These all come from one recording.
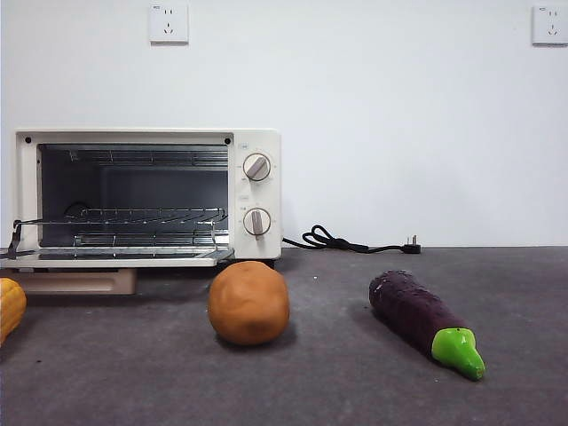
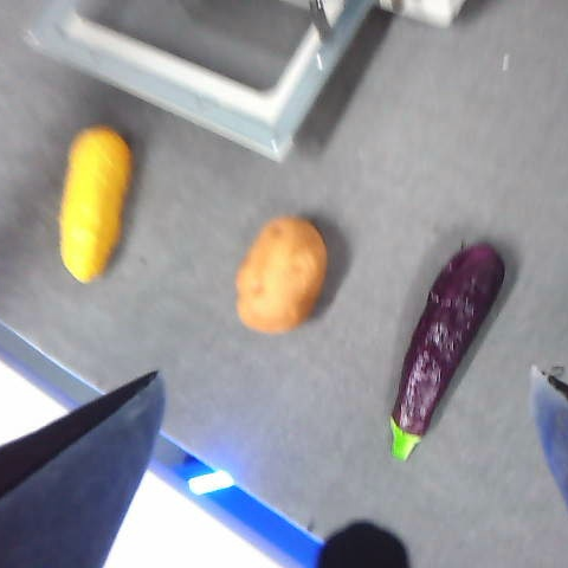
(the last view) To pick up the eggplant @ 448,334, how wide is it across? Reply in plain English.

The physical width of the eggplant @ 448,334 comes out to 4.0 centimeters.

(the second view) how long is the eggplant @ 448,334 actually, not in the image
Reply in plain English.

The overall length of the eggplant @ 448,334 works out to 14.4 centimeters.

